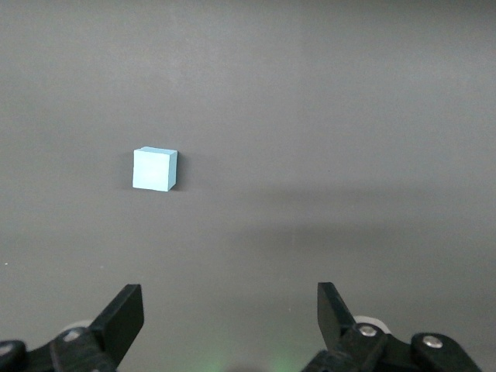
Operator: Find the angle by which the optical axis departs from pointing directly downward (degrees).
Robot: 13
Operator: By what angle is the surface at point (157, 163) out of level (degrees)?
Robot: 3
